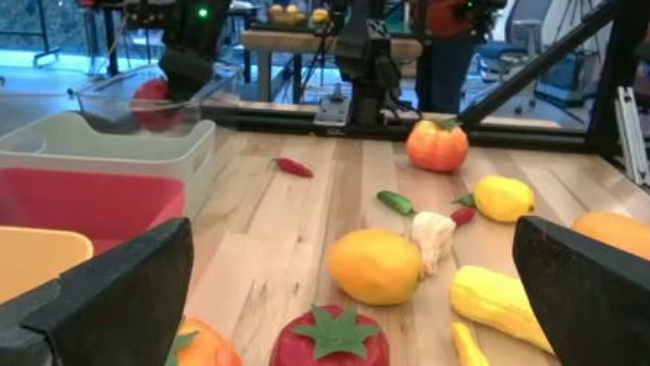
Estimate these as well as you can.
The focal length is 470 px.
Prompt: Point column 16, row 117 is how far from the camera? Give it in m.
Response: It's about 3.516 m away.

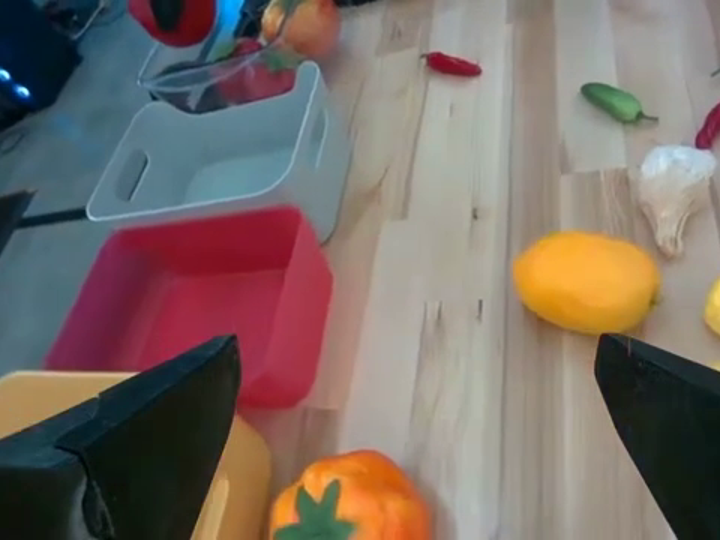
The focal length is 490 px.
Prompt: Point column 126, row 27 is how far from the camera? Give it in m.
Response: It's about 3.305 m away.

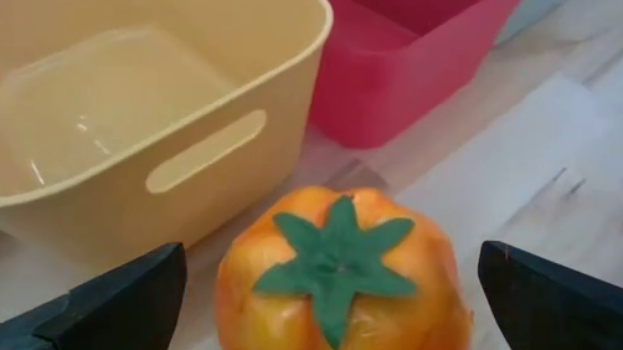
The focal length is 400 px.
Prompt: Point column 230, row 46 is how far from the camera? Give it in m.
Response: It's about 0.223 m away.

